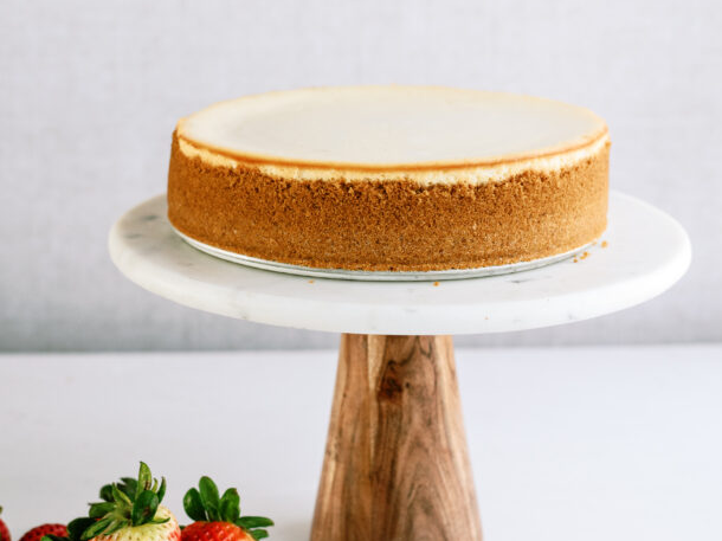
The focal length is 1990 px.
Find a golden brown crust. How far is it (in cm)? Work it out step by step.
Location: (387, 216)
Endpoints: (168, 212), (605, 219)
Apparent size = sqrt((605 - 168)^2 + (219 - 212)^2) = 437 px
Actual size: about 22.0 cm
Distance = focal length * actual size / apparent size = 1990 * 22.0 / 437 = 100.2 cm
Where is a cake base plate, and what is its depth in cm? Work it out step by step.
Location: (400, 298)
Endpoints: (123, 275), (681, 275)
Apparent size = 681 - 123 = 558 px
Actual size: about 27.7 cm
Distance = focal length * actual size / apparent size = 1990 * 27.7 / 558 = 98.8 cm
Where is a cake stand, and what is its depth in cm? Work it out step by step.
Location: (405, 367)
Endpoints: (134, 281), (681, 276)
Apparent size = sqrt((681 - 134)^2 + (281 - 276)^2) = 547 px
Actual size: about 29.8 cm
Distance = focal length * actual size / apparent size = 1990 * 29.8 / 547 = 108.4 cm
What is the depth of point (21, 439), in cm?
127.5
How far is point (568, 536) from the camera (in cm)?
113.3
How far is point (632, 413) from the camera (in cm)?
133.6
